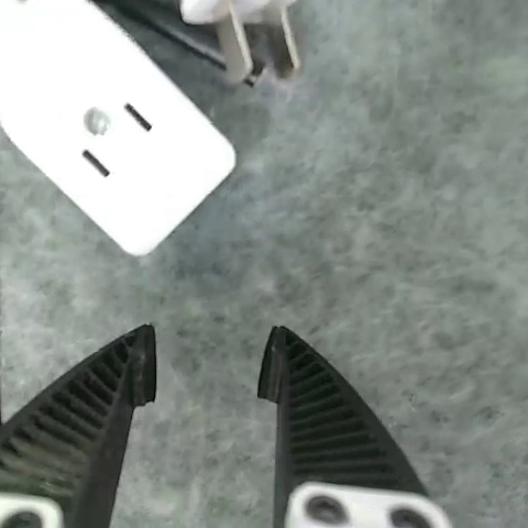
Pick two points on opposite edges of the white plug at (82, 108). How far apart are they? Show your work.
True size ≈ 3.0 cm
Edge pixels: (31, 160), (141, 49)
Size in pixels = sqrt((141 - 31)^2 + (160 - 49)^2) = 156 px
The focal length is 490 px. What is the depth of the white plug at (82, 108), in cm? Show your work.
Depth = focal length * true size / size in pixels = 490 * 3.0 / 156 = 9.4 cm
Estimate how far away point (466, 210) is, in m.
0.127
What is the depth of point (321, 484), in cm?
8.1
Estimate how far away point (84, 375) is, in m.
0.106
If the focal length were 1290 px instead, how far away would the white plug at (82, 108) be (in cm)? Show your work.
Depth = focal length * true size / size in pixels = 1290 * 3.0 / 156 = 24.8 cm
